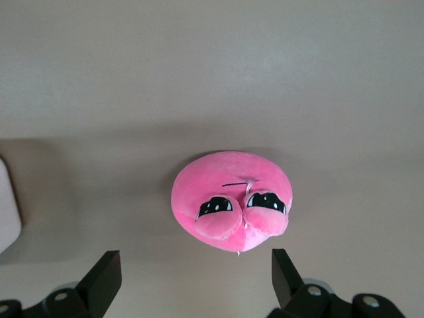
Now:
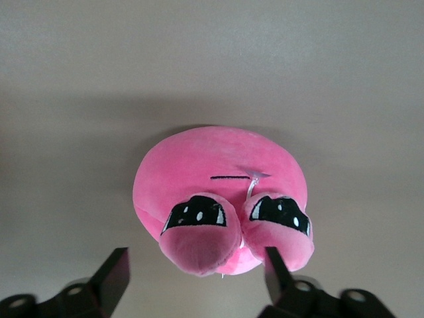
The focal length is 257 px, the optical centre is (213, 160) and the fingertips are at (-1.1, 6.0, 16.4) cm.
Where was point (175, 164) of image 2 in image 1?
[200, 179]
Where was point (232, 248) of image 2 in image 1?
[237, 222]
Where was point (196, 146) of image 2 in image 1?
[210, 166]
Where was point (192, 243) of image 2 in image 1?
[214, 221]
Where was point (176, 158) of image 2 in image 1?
[200, 175]
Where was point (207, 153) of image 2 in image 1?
[218, 170]
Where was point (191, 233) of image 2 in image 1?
[212, 216]
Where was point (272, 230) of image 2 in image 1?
[260, 211]
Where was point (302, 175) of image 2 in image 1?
[286, 179]
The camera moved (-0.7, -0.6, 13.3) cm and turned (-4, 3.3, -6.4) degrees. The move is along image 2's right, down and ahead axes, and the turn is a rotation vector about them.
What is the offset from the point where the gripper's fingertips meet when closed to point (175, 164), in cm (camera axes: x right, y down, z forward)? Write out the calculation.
In image 1: (200, 179)
Lens distortion: small
Without the rotation = (200, 179) rotated by (4, -3.3, 6.4) degrees = (184, 159)
Shift in x = 184 - 175 = 9 px, too small to triangulate
Estimated depth: about 23.4 cm
Right of the camera = (x - centre x) * depth / focal length = (175 - 213) * 23.4 / 257 = -3.5 cm
Down from the camera = (y - centre y) * depth / focal length = (164 - 160) * 23.4 / 257 = 0.4 cm
From the fingertips = (right, down, depth) - fingertips = (-3.5, 0.4, 23.4) - (-1.1, 6.0, 16.4) = (-2.4, -5.6, 7.0) cm
Would the fingertips close on that exact spot? no
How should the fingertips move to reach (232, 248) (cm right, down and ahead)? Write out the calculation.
In image 1: (237, 222)
Lens distortion: small
Without the rotation = (237, 222) rotated by (4, -3.3, 6.4) degrees = (216, 205)
Shift in y = 205 - 248 = -43 px
Pixels from centre = 205 - 160 = 45 px
Depth = (focal length * move down - pixels from centre * move ahead) / shift = (257 * (-0.6) - 45 * 13.3) / (-43) = (-154.2 - 598.5) / (-43) = -752.7 / (-43) = 17.5 cm
Right of the camera = (x - centre x) * depth / focal length = (232 - 213) * 17.5 / 257 = 1.3 cm
Down from the camera = (y - centre y) * depth / focal length = (248 - 160) * 17.5 / 257 = 6.0 cm
From the fingertips = (right, down, depth) - fingertips = (1.3, 6.0, 17.5) - (-1.1, 6.0, 16.4) = (2.4, 0.0, 1.1) cm
Would the fingertips close on that exact spot? maybe
